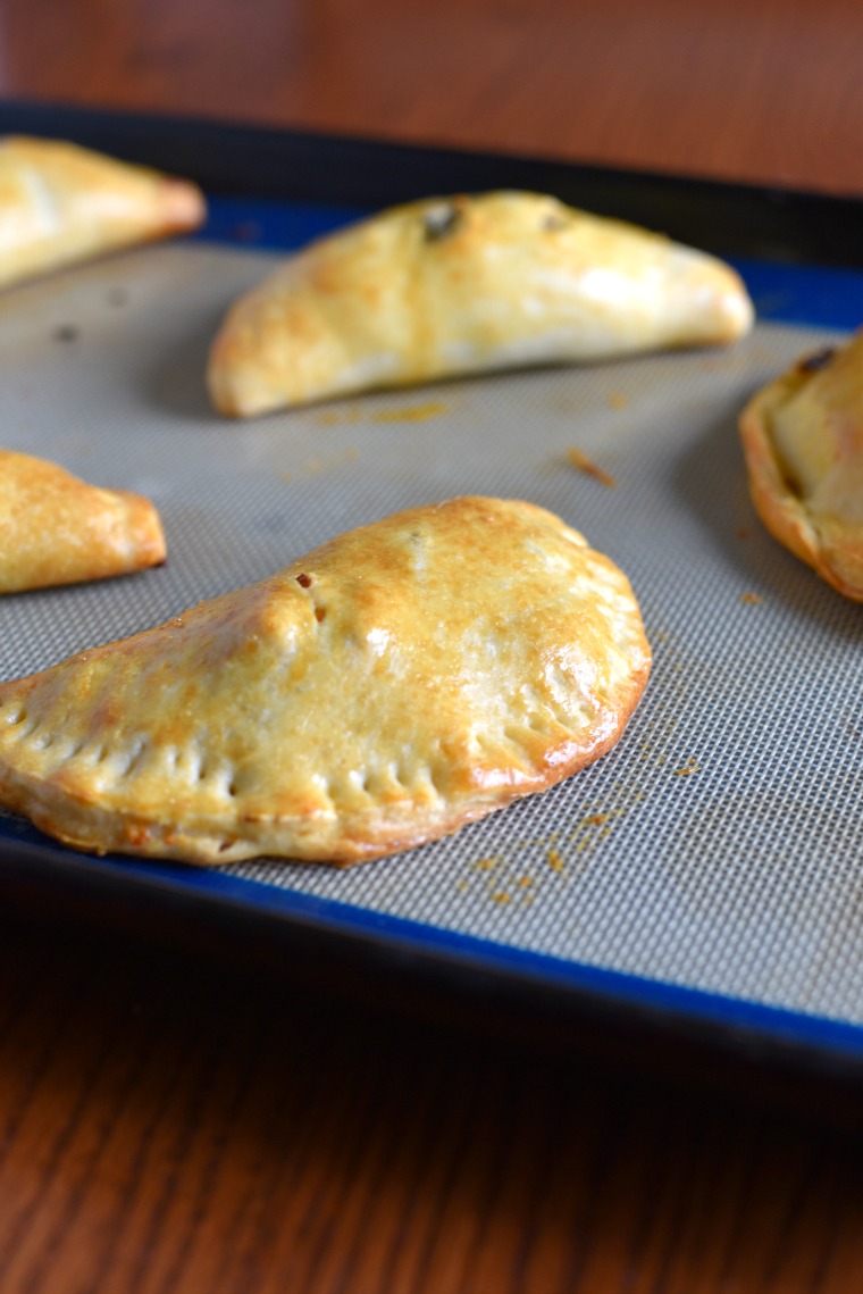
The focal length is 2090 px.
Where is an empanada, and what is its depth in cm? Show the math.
Position in the image: (464, 300)
Endpoints: (220, 332), (732, 269)
Span in the image = sqrt((732 - 220)**2 + (332 - 269)**2) = 516 px
Physical span ~ 13.0 cm
Depth = focal length * physical span / span in the image = 2090 * 13.0 / 516 = 52.7 cm
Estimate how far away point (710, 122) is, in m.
0.680
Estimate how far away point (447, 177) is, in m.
0.598
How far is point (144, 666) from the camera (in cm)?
41.1
